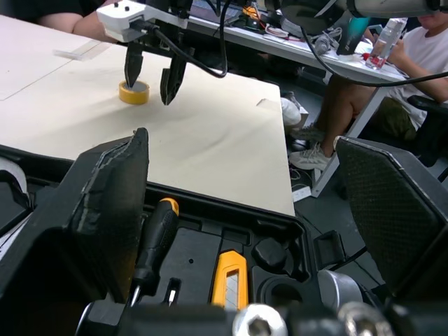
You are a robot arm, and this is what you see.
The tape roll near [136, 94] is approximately 4.3 cm in width.
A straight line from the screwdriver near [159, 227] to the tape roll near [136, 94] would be 25.4 cm long.
